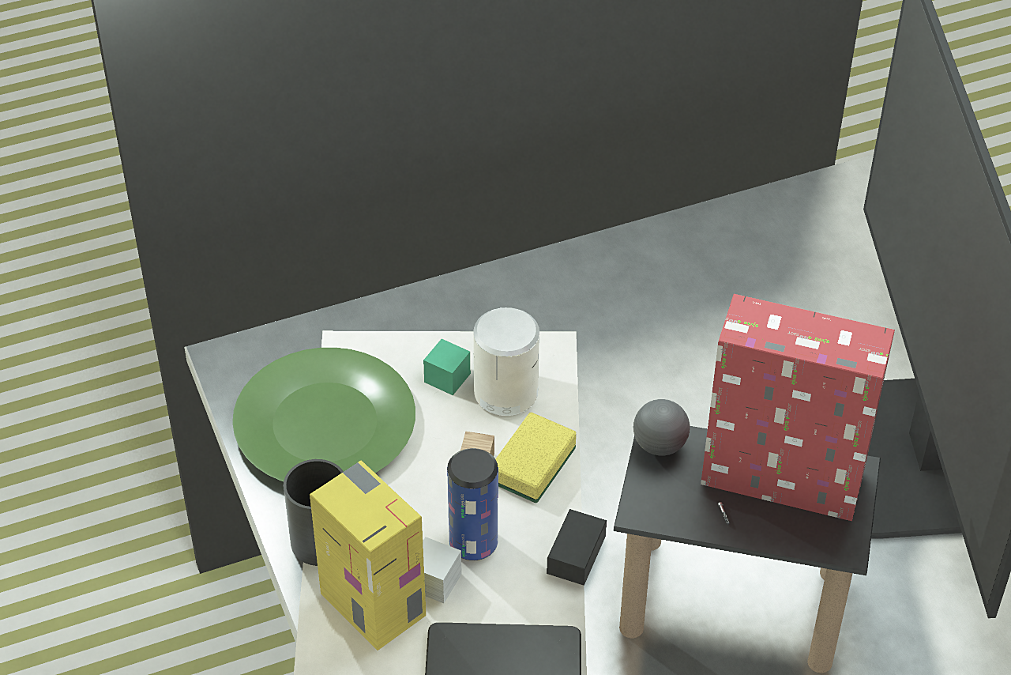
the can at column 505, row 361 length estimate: 13 cm.
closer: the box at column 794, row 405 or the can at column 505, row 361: The box.
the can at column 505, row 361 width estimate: 7 cm.
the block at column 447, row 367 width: 6 cm.
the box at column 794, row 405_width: 15 cm.
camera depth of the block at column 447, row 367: 229 cm.
